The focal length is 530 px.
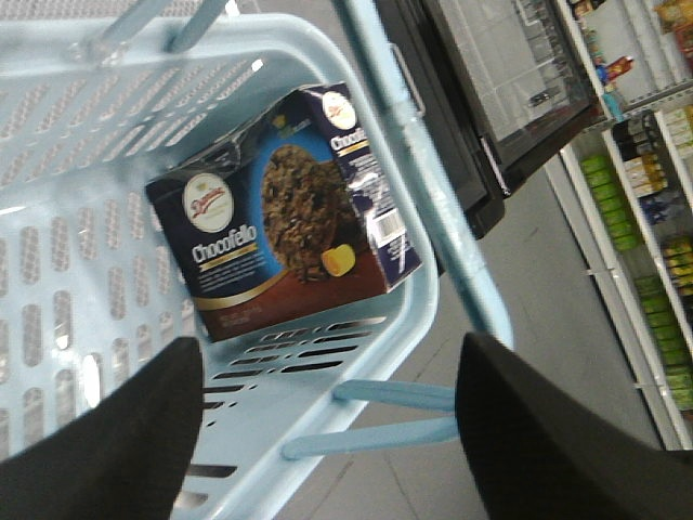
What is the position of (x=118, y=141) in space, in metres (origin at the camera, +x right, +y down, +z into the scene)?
(-0.125, -0.055, 0.311)

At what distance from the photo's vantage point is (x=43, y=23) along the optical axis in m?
0.19

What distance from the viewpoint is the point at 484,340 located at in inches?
4.63

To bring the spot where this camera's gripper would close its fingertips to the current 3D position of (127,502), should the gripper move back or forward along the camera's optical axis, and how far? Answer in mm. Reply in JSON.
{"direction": "back", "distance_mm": 41}

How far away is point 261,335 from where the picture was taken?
1.181 feet

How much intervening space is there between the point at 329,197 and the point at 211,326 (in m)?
0.14

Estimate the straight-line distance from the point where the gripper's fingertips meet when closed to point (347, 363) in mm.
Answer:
153

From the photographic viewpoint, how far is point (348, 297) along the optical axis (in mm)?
297

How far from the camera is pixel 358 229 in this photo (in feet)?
0.93

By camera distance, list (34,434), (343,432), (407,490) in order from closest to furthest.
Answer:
1. (343,432)
2. (34,434)
3. (407,490)

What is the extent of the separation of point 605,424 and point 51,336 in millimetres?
300

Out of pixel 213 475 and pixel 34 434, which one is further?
pixel 34 434

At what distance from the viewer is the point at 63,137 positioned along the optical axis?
0.865 ft

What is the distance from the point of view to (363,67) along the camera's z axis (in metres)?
0.15

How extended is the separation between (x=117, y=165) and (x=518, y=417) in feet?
1.04

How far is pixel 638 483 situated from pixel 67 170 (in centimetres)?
32.0

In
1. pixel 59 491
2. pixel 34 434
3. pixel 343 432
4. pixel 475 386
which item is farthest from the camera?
pixel 34 434

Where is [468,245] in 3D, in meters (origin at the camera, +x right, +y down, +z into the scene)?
(0.040, 0.003, 0.158)

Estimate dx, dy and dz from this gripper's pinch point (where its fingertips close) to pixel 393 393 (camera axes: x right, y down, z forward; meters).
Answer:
(0.024, 0.035, 0.099)

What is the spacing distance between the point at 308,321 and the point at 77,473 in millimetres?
272

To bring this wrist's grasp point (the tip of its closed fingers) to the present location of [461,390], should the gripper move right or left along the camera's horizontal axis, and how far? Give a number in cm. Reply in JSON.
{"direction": "right", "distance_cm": 2.9}

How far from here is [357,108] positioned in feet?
1.02

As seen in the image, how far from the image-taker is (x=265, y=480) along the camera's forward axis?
210 millimetres

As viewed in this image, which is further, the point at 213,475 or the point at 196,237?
the point at 196,237

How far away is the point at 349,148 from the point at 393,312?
99 mm

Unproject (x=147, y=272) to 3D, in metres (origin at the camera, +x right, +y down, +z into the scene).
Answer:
(-0.123, 0.024, 0.353)
